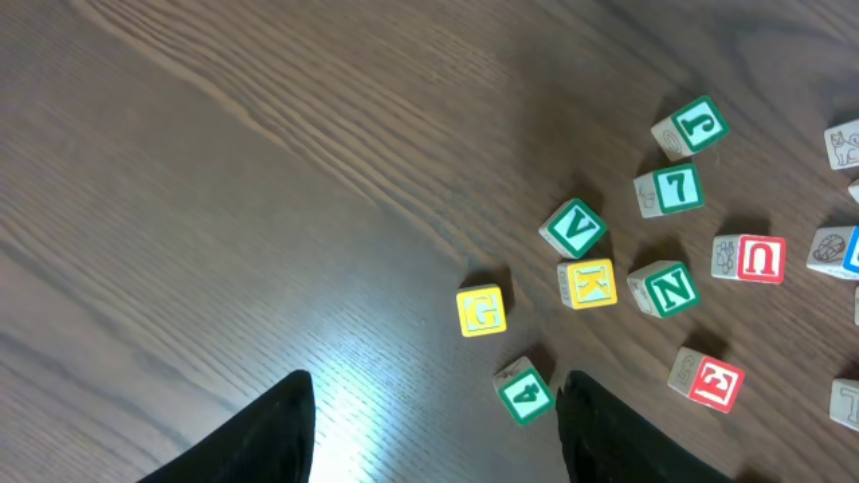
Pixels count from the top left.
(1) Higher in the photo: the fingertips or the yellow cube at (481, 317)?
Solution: the yellow cube at (481, 317)
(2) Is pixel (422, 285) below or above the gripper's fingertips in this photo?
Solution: above
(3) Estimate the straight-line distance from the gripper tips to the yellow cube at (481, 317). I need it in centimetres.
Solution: 20.1
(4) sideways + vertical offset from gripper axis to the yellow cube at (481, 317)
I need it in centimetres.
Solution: right by 3.3 and down by 10.2
